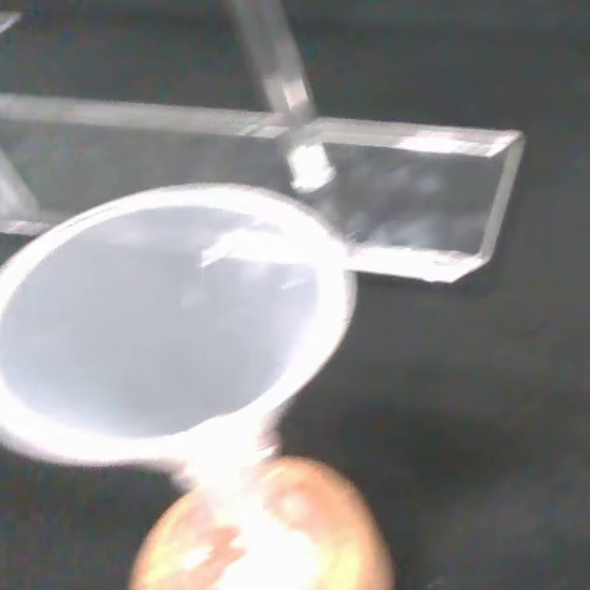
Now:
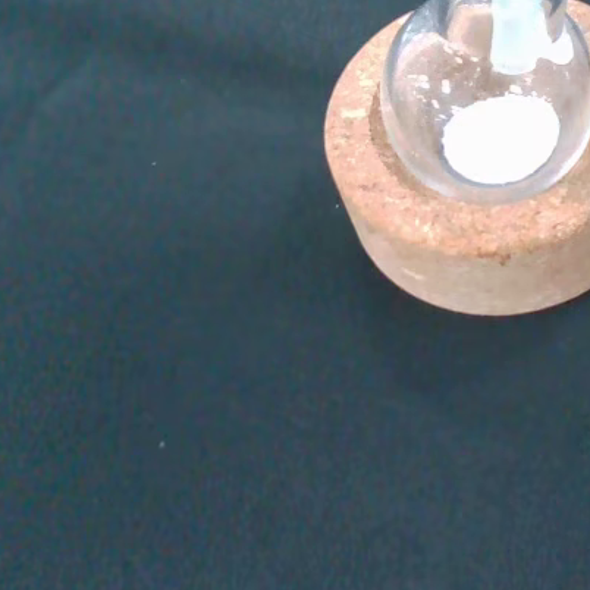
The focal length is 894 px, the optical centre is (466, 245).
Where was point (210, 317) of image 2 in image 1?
out of view
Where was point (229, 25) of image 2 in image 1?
[67, 484]
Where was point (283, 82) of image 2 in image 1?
[105, 533]
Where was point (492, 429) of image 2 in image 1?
out of view
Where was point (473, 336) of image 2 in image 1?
out of view
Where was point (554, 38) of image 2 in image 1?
[263, 540]
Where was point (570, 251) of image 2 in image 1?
out of view
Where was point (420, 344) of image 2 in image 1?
out of view
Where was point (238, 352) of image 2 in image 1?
out of view
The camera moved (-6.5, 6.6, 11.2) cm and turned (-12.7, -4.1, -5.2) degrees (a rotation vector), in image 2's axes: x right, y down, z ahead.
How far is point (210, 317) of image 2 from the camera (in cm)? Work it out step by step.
In image 1: out of view, so can't triangulate
Estimated depth: about 22.0 cm
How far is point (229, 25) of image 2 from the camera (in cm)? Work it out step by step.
In image 1: (67, 484)
Lens distortion: small
Corrected for the turn = (67, 484) rotated by (12.7, 4.1, 5.2) degrees = (142, 245)
Parallax in y = 245 - 25 = 220 px
Pixels from centre = 245 - 245 = 0 px
Depth = (focal length * move down - pixels from centre * move ahead) / parallax = (894 * 6.6 - 0 * 11.2) / 220 = (5900.4 - 0) / 220 = 5900.4 / 220 = 26.8 cm
